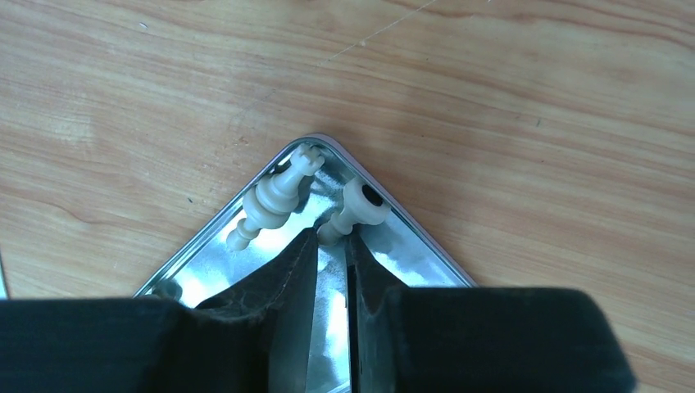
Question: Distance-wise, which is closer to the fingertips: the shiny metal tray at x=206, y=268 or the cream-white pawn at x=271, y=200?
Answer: cream-white pawn

